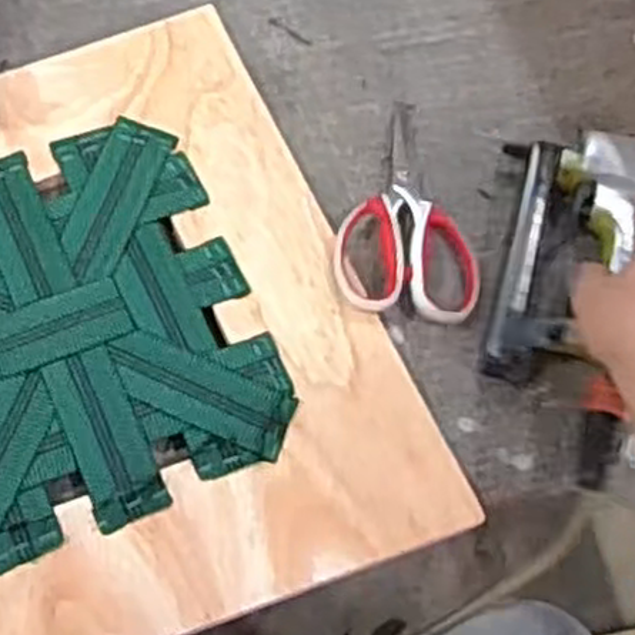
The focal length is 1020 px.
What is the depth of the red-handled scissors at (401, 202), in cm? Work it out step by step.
Opposite edges: (391, 115), (476, 307)
True size across the line of sight ≈ 15.0 cm
Apparent size = √((476 − 391)² + (307 − 115)²) = 210 px
Depth = focal length × true size ÷ apparent size = 1020 × 15.0 ÷ 210 = 72.9 cm
